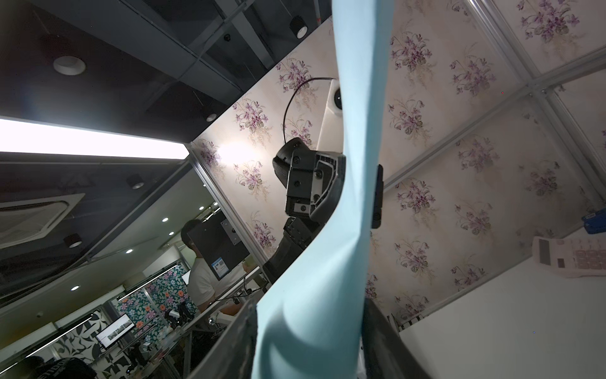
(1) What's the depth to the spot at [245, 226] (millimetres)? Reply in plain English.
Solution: The estimated depth of the spot at [245, 226] from the camera is 828 millimetres.
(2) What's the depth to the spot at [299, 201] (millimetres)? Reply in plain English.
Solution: The estimated depth of the spot at [299, 201] from the camera is 229 millimetres.
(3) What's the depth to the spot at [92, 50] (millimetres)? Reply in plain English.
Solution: The estimated depth of the spot at [92, 50] from the camera is 1912 millimetres.
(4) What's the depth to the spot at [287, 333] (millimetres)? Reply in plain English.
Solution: The estimated depth of the spot at [287, 333] from the camera is 80 millimetres.
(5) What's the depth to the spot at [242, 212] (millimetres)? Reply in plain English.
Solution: The estimated depth of the spot at [242, 212] from the camera is 830 millimetres.
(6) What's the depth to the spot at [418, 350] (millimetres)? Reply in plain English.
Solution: The estimated depth of the spot at [418, 350] from the camera is 598 millimetres.
